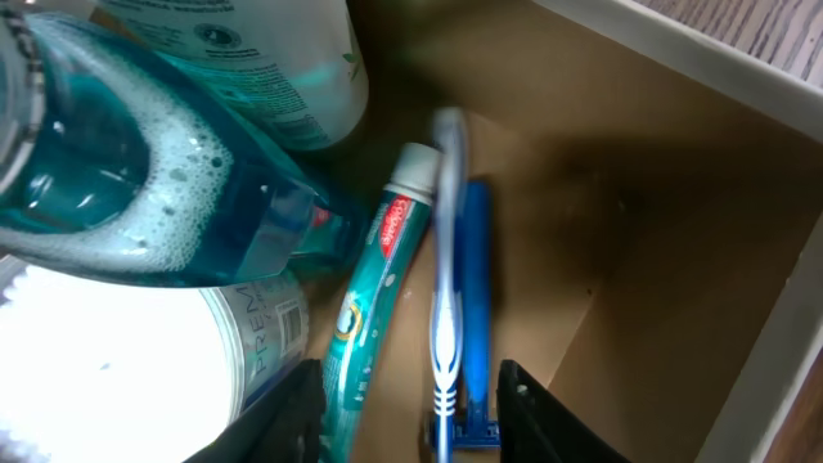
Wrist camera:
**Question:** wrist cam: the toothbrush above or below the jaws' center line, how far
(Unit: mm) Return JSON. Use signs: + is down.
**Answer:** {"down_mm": -35}

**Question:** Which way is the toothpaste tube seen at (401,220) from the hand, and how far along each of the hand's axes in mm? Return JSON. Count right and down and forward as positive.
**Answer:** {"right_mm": -3, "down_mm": -2, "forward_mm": 84}

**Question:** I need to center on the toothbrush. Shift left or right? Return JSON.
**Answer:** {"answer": "right"}

